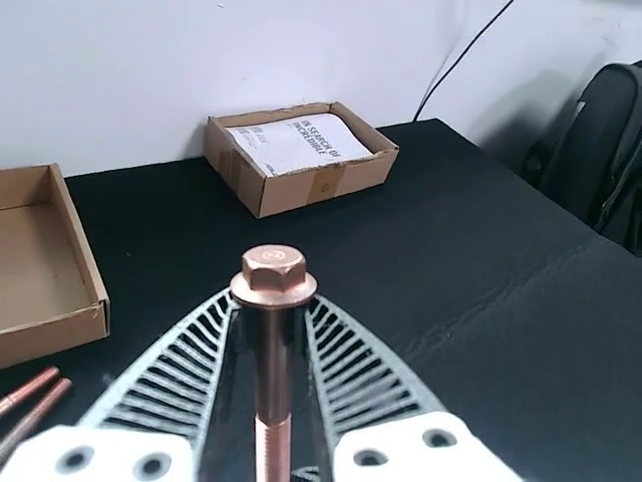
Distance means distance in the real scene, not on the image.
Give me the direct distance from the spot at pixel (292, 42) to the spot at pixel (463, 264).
Roughly 336 millimeters.
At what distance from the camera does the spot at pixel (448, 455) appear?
76 millimeters or so.
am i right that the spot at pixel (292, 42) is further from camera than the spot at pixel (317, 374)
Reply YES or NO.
YES.
